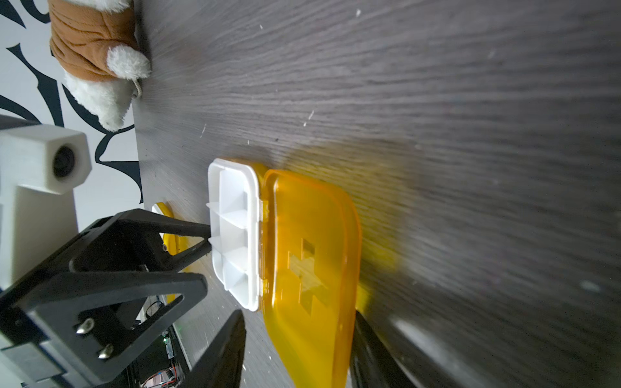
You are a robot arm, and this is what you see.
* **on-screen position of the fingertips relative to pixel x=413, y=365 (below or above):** above
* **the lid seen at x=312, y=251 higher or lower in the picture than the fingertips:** higher
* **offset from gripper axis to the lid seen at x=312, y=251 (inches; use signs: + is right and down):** (0.2, -0.8)
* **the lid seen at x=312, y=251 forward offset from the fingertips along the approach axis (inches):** 0.6
